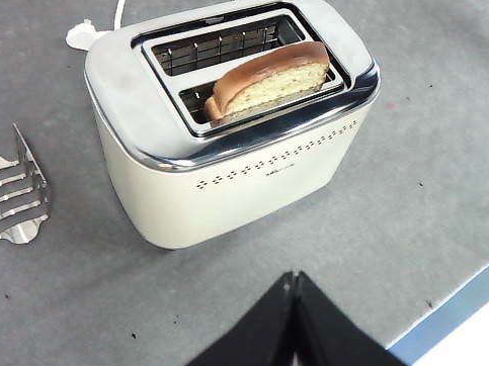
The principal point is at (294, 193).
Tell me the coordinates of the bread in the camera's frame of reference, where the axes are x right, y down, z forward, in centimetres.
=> (-1.9, -8.7, 35.0)
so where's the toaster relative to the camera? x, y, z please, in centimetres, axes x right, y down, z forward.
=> (-7.8, -1.2, 35.4)
